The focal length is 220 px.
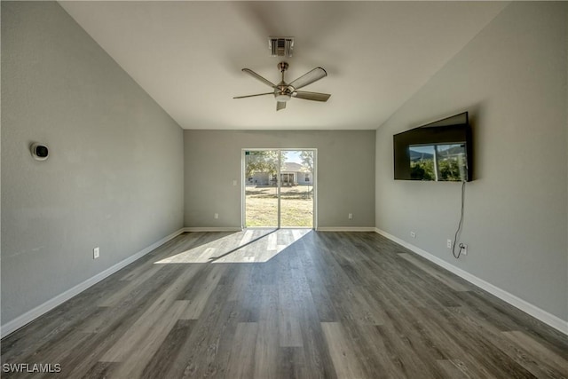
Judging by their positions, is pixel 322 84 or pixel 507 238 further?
pixel 322 84

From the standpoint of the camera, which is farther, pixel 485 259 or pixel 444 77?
pixel 444 77

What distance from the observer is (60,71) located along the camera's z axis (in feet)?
7.25

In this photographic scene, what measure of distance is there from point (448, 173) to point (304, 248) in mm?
2421

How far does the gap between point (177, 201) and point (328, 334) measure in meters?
4.27

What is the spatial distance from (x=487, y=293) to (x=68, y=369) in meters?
3.75

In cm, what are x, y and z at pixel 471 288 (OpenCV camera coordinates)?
(213, 113, 248)

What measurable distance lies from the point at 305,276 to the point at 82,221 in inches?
106

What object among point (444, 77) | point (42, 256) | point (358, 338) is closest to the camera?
point (358, 338)

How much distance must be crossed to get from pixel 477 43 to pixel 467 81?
40 centimetres

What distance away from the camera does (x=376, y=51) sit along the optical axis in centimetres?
279

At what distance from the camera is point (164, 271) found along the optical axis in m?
2.97

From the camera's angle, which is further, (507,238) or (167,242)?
(167,242)

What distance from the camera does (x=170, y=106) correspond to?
414cm

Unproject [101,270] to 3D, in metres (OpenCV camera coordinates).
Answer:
(-2.27, 1.00, 2.71)

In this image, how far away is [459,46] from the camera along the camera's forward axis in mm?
2705

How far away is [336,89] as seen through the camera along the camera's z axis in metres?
3.60

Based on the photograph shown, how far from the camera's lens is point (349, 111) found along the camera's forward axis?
171 inches

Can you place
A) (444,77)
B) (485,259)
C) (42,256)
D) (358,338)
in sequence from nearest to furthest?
1. (358,338)
2. (42,256)
3. (485,259)
4. (444,77)

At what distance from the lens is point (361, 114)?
4.47 metres

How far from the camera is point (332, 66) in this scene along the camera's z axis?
10.0 ft

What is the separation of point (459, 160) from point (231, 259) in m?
3.38

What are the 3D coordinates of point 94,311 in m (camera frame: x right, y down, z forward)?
(-1.78, 1.15, 2.05)
